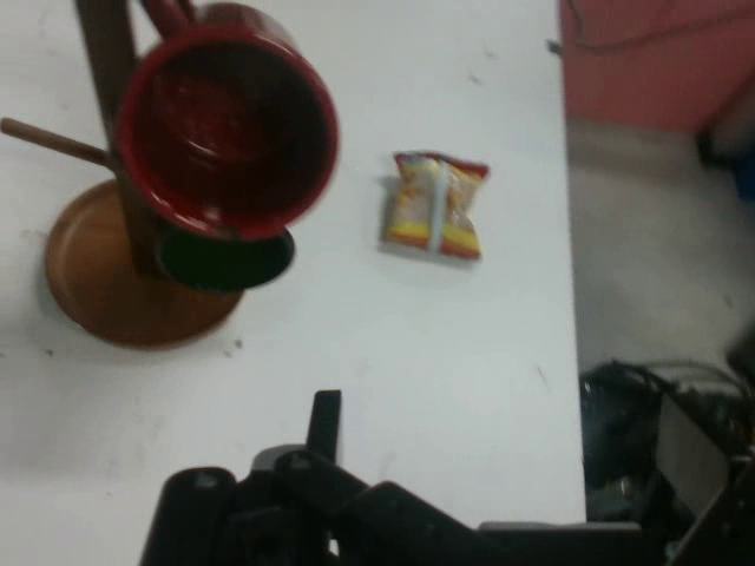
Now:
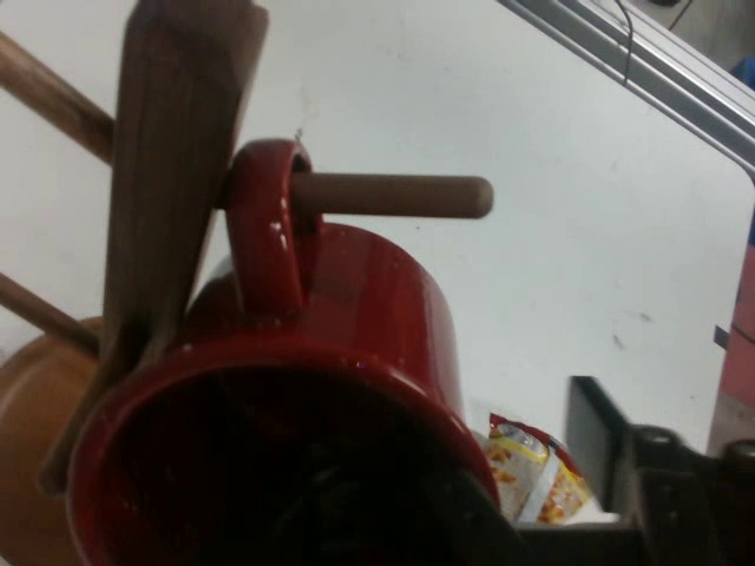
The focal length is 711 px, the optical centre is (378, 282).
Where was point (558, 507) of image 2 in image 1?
[458, 193]
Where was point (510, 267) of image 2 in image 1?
[375, 56]
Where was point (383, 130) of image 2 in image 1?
out of view
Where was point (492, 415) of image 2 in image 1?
[397, 156]
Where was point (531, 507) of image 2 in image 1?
[439, 200]
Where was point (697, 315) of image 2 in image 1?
[530, 39]
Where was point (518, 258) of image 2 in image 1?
[379, 48]
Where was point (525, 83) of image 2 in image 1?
out of view
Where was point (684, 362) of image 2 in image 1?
[530, 76]
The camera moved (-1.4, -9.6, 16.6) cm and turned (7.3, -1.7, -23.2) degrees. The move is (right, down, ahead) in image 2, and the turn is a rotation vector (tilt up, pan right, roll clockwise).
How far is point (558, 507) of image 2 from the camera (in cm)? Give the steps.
Same point in image 1: (458, 193)
Lens distortion: small
Without the rotation = (458, 193) rotated by (-7.3, 1.7, 23.2) degrees = (489, 324)
Disparity in y = 324 - 507 = -183 px
Pixels from centre = 324 - 282 = 42 px
Depth = (focal length * move down - pixels from centre * move ahead) / disparity = (711 * (-9.6) - 42 * 16.6) / (-183) = (-6825.6 - 697.2) / (-183) = -7522.8 / (-183) = 41.1 cm
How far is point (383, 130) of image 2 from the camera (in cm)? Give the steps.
Same point in image 1: out of view, so can't triangulate
Estimated depth ≈ 54.3 cm
